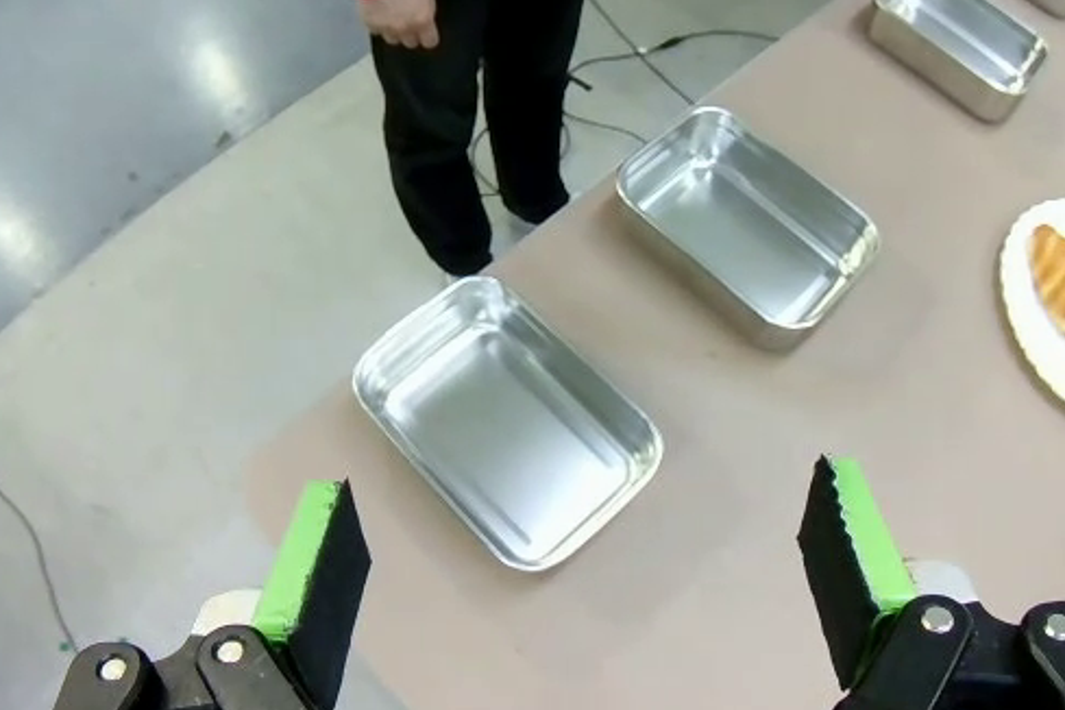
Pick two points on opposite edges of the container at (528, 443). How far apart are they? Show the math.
Real span ≈ 12.9 cm
Edges: (434, 487), (575, 353)
Span in the image = √((575 - 434)² + (487 - 353)²) = 195 px
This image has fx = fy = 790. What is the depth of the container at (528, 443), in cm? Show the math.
Distance from the camera = focal length × real span / span in the image = 790 × 12.9 / 195 = 52.3 cm
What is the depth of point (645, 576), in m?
0.484
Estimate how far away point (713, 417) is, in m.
0.539
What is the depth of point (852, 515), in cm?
11.5
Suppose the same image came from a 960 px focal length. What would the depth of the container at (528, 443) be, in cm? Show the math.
Distance from the camera = focal length × real span / span in the image = 960 × 12.9 / 195 = 63.5 cm
